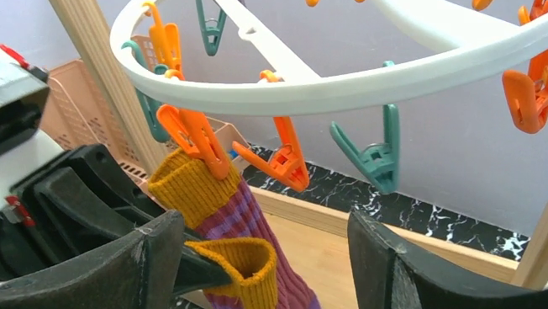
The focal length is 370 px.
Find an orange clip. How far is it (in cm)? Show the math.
Position in the image: (184, 122)
Edges: (184, 150), (210, 127)
Apparent size = √((210 − 184)² + (150 − 127)²) = 35 px
True size ≈ 2.2 cm
Depth = focal length × true size ÷ apparent size = 370 × 2.2 ÷ 35 = 23.3 cm
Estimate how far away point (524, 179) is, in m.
0.571
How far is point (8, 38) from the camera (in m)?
0.688
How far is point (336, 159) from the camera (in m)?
0.799
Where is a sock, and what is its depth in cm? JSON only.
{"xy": [216, 204], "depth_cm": 24.8}
